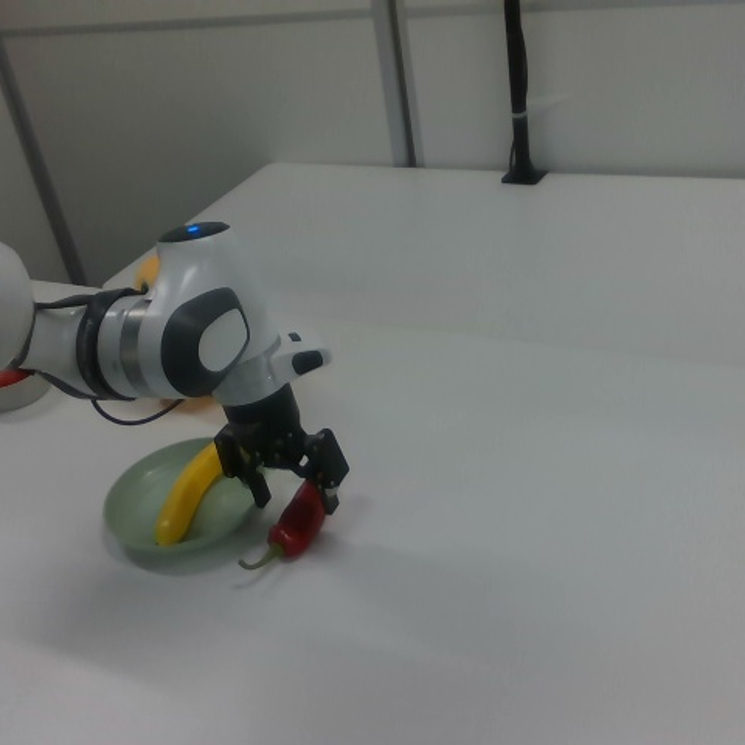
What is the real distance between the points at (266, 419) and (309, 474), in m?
0.084
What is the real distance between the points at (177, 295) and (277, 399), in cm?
17.5
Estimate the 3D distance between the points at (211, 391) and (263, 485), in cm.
17.0
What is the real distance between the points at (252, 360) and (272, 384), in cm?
3.6
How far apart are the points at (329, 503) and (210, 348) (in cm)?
27.1
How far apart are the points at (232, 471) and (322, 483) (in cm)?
11.6
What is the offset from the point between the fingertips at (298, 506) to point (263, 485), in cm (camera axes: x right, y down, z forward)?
-4.2, -2.3, 1.2
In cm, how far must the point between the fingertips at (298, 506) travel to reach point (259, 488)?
5.0
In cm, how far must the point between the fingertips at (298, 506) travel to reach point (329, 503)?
5.2
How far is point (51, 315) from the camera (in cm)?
84.1
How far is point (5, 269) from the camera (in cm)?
64.2
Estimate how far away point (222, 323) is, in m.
0.850
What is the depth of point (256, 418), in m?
0.961
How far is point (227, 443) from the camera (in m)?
1.042
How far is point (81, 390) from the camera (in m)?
0.883
